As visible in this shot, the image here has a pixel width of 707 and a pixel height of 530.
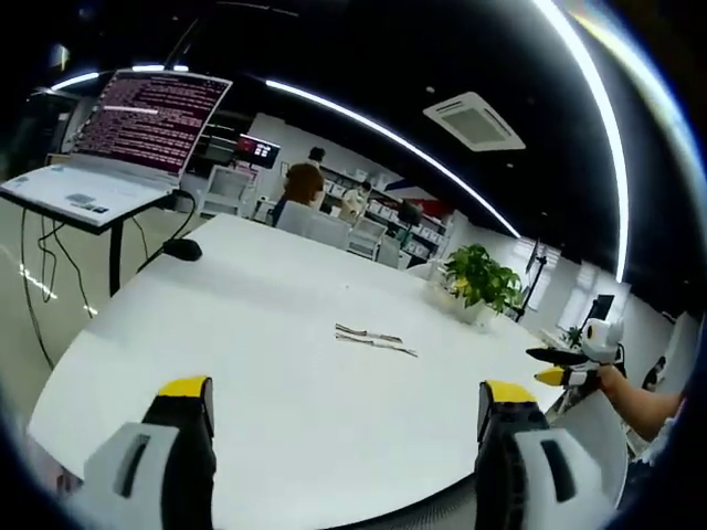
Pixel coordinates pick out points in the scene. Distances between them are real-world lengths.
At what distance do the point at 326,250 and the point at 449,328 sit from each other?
680 mm

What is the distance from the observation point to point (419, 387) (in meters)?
0.35

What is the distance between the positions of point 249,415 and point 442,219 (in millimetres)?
6606

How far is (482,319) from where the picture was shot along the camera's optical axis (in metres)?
0.84

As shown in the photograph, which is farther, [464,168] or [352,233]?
[464,168]

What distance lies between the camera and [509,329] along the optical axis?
3.875 ft

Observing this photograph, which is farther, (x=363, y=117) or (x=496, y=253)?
(x=496, y=253)

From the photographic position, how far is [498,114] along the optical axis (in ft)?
5.23

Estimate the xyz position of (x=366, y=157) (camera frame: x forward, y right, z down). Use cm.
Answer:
(540.9, 40.2, -298.5)

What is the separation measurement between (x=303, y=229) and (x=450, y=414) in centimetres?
132.4

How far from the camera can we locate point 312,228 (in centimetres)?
144.7

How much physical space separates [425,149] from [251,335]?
4.50 metres

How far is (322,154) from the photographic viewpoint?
2433mm

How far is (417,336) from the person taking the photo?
0.56 m

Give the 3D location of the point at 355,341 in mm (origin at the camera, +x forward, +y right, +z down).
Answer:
(422, 9, 125)

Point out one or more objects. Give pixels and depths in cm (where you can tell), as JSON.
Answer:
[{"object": "laptop", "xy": [123, 149]}, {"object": "mouse", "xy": [183, 250], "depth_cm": 41.2}, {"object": "potted plant", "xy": [482, 290], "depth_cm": 83.6}, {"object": "white table", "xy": [242, 331], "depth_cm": 30.9}]

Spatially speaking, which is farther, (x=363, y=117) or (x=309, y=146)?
(x=309, y=146)

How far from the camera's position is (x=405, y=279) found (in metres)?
1.26
